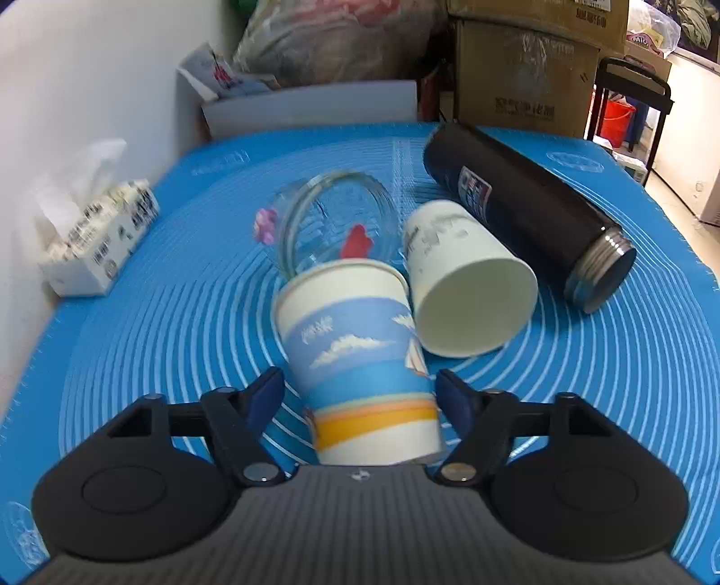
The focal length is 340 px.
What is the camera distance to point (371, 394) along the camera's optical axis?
0.384 feet

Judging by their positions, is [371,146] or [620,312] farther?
[371,146]

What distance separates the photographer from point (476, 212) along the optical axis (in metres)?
0.246

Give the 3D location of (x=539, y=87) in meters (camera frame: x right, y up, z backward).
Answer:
(0.287, 0.333, -0.415)

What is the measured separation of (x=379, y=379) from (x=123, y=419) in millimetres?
88

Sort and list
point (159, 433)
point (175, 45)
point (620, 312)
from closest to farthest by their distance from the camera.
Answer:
point (159, 433), point (620, 312), point (175, 45)

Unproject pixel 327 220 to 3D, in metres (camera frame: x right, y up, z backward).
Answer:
(-0.019, 0.040, -0.183)

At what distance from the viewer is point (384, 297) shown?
5.60 inches

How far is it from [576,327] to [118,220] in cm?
39.3

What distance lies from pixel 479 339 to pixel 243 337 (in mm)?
144

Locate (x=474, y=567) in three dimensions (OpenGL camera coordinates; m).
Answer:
(0.016, -0.040, -0.035)

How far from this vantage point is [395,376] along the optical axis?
0.122m

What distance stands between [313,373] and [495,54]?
1.757 feet

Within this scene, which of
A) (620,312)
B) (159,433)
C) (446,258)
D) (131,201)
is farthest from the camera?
(131,201)

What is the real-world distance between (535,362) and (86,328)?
344mm

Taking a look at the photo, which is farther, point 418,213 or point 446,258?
point 418,213

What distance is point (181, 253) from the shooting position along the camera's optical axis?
273 mm

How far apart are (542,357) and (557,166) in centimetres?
29.2

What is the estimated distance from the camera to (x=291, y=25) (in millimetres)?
415

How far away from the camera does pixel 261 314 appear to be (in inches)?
8.57

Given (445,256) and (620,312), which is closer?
(445,256)

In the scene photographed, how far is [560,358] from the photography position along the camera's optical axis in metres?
0.174

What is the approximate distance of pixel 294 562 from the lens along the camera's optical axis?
0.037 m
